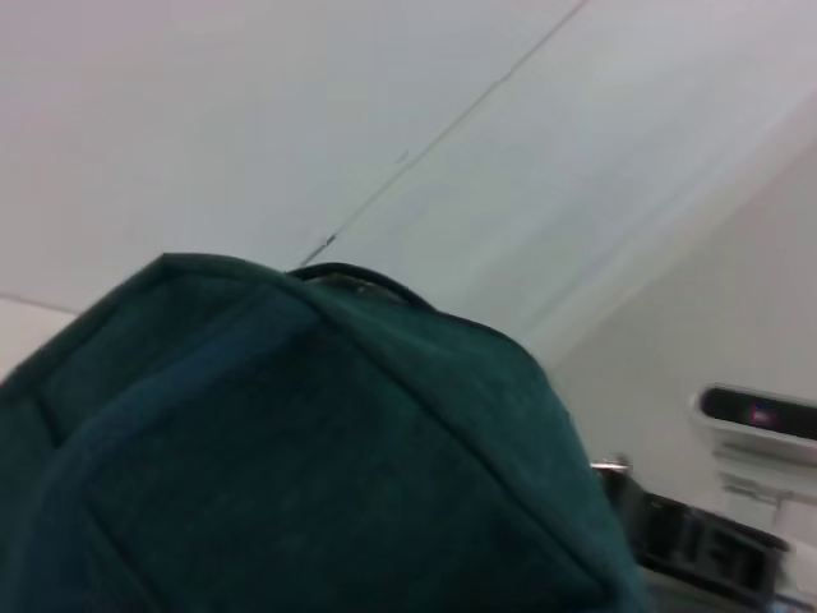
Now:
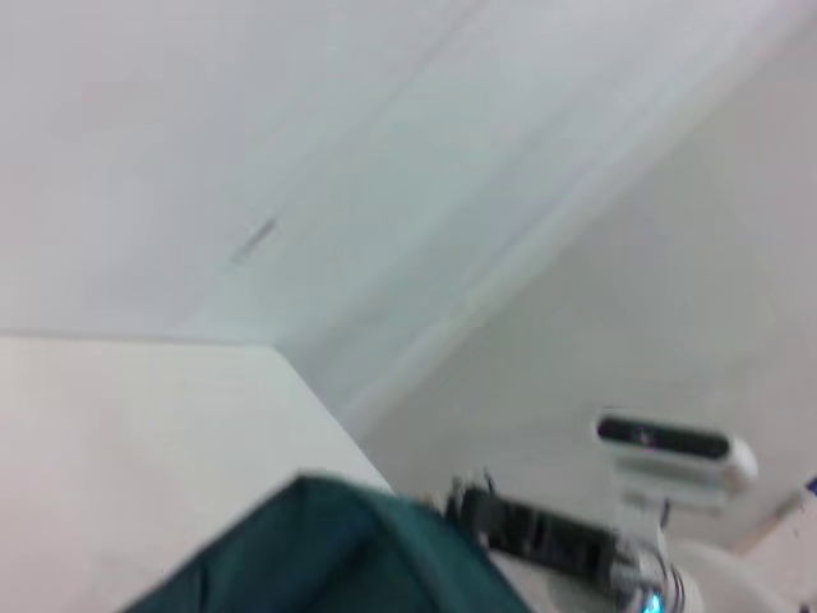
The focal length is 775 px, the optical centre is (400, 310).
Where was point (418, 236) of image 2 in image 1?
[471, 271]
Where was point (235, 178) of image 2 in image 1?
[305, 170]
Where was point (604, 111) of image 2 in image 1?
[664, 160]
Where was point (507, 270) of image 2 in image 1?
[552, 327]
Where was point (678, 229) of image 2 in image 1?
[728, 299]
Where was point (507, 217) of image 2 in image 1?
[559, 265]
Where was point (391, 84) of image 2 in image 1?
[466, 90]
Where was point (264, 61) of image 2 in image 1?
[349, 40]
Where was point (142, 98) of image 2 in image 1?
[227, 61]
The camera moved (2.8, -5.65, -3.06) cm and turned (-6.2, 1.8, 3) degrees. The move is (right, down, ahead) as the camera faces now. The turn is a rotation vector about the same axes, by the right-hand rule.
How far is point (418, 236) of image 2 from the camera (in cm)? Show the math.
Same point in image 1: (471, 271)
Lens distortion: small
Corrected for the turn = (471, 271) rotated by (6.2, -1.8, -3) degrees = (443, 183)
Shift in y = 183 - 236 = -53 px
Pixels from centre = 183 - 310 = -127 px
Depth = (focal length × move down - pixels from centre × move ahead) / shift = (775 × (-5.65) - (-127) × (-3.06)) / (-53) = (-4378.75 - 388.62) / (-53) = -4767.37 / (-53) = 90.0 cm
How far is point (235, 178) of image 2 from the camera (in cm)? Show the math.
Same point in image 1: (305, 170)
Lens distortion: small
Corrected for the turn = (305, 170) rotated by (6.2, -1.8, -3) degrees = (268, 87)
Shift in y = 87 - 178 = -91 px
Pixels from centre = 87 - 310 = -223 px
Depth = (focal length × move down - pixels from centre × move ahead) / shift = (775 × (-5.65) - (-223) × (-3.06)) / (-91) = (-4378.75 - 682.38) / (-91) = -5061.13 / (-91) = 55.6 cm
